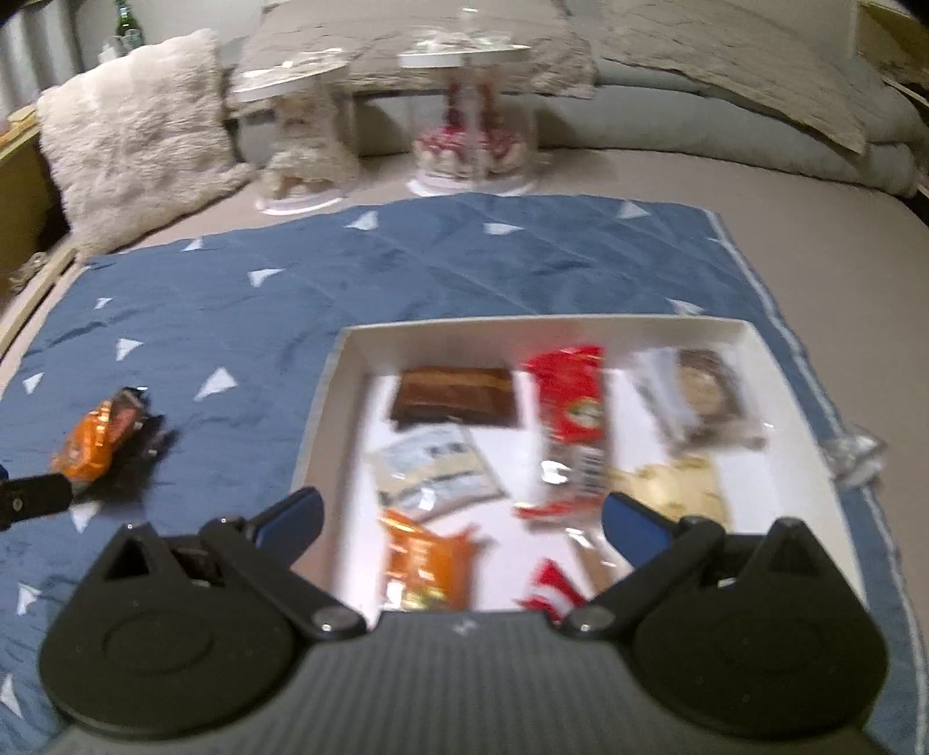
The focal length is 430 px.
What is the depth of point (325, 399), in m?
0.269
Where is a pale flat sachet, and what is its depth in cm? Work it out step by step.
Location: (436, 471)
Edges: (376, 489), (481, 453)
Size in pixels = √((481 - 376)² + (489 - 453)²) = 111 px
Real size ≈ 7.2 cm
Depth = focal length · real size / size in pixels = 430 · 7.2 / 111 = 27.9 cm
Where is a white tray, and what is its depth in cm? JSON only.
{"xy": [523, 329], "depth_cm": 30.8}
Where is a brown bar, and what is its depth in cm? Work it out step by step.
Location: (456, 398)
Edges: (394, 399), (515, 396)
Size in pixels = √((515 - 394)² + (399 - 396)²) = 121 px
Real size ≈ 8.8 cm
Depth = focal length · real size / size in pixels = 430 · 8.8 / 121 = 31.3 cm
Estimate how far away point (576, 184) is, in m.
0.589
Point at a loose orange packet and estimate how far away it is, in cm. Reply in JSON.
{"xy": [99, 442], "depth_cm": 23.8}
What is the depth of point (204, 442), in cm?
30.7
